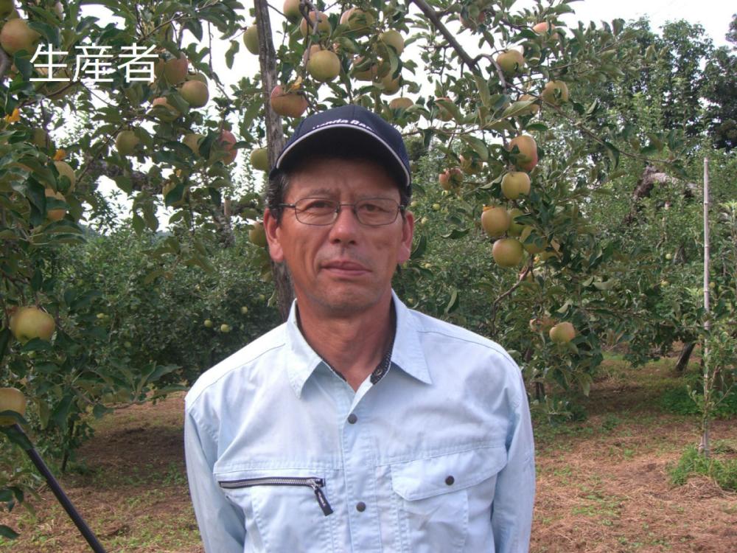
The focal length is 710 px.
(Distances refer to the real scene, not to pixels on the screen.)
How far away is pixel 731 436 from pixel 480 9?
459 cm

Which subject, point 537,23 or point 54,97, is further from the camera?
point 537,23

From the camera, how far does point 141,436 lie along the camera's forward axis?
6.13m

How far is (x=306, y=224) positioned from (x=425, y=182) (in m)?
5.74

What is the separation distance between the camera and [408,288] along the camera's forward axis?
6.89 ft

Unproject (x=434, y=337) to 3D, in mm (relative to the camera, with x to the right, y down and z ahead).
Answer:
(107, 99, 1159)

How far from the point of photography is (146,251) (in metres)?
1.90

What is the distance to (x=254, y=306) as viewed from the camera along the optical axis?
554 cm

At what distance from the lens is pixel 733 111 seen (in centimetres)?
1603

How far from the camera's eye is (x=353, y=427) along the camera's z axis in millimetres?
1059

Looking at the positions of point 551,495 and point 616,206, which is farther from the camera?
point 616,206

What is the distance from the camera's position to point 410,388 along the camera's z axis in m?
1.09

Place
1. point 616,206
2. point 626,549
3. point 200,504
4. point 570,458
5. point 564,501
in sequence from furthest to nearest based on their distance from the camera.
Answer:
point 616,206 → point 570,458 → point 564,501 → point 626,549 → point 200,504

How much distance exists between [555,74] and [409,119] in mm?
514

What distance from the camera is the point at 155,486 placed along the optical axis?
4812 millimetres

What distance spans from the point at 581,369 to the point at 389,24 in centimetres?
113

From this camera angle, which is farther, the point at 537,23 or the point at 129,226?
the point at 129,226

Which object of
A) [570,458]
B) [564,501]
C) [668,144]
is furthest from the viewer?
[570,458]

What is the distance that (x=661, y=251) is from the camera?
228 inches

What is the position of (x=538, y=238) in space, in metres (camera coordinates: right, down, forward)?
(0.44, -0.10, 1.84)

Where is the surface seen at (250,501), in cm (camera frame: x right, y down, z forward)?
(-18, 33, 106)

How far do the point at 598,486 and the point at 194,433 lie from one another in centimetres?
378

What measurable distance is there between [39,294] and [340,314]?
850 millimetres
